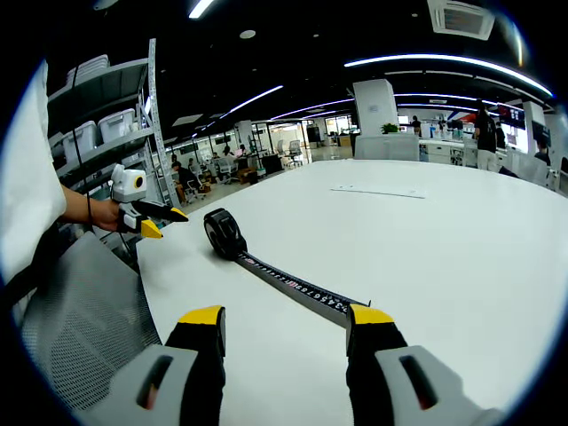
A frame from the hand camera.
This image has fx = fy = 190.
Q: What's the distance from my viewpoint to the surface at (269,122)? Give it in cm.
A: 510.6
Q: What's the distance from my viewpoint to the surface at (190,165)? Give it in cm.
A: 496.7
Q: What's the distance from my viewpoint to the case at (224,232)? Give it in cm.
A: 30.7
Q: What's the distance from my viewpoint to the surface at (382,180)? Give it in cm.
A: 58.4
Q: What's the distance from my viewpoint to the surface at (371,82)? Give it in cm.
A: 369.9
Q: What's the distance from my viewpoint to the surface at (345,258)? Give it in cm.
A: 26.7
